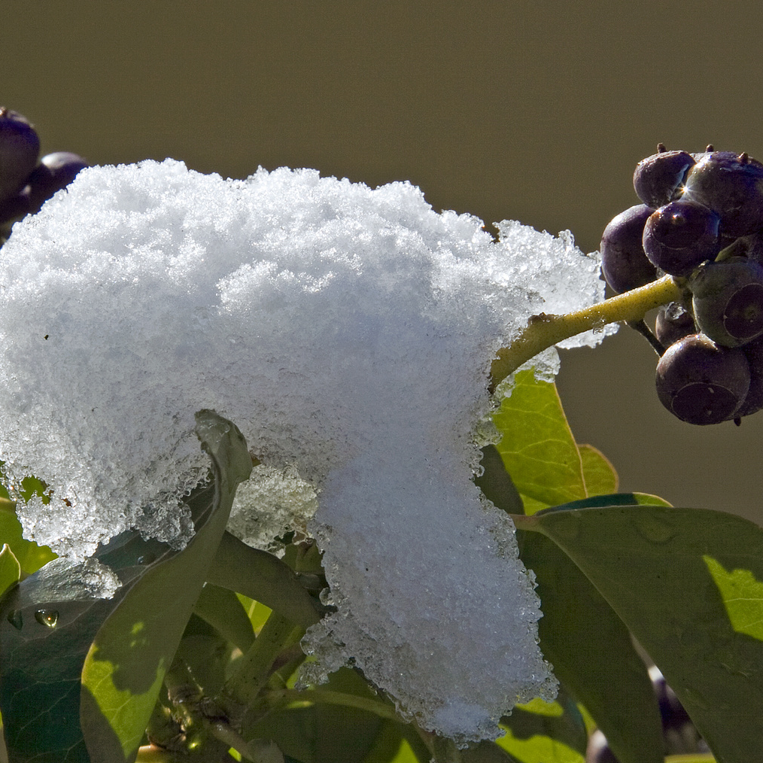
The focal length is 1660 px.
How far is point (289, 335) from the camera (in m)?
0.111
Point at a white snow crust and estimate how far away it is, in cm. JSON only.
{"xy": [302, 393], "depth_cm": 11.1}
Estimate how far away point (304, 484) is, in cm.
11.7
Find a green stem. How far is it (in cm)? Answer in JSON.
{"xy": [580, 323], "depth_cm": 11.4}
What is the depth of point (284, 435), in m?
0.112
